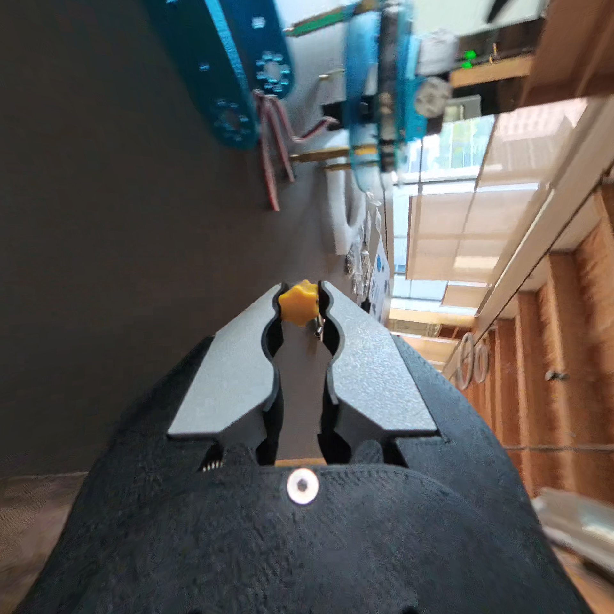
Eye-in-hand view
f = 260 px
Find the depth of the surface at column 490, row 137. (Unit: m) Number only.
3.078
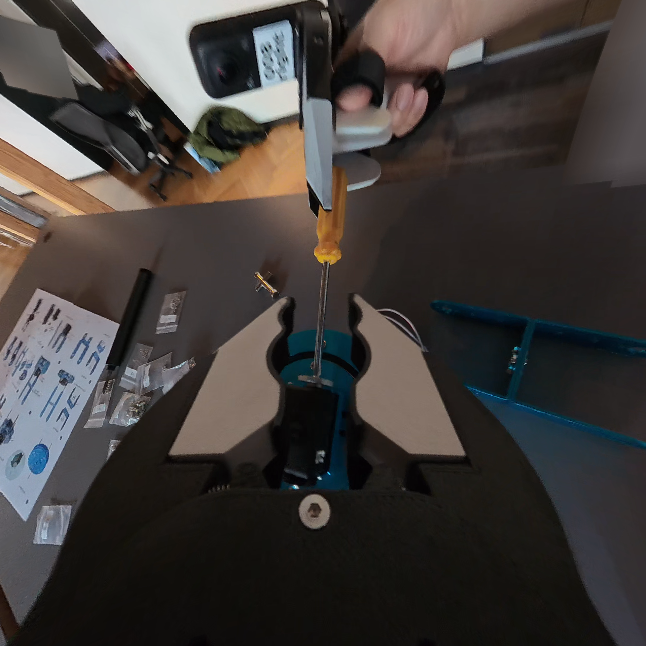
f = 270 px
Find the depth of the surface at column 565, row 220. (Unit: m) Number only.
0.207
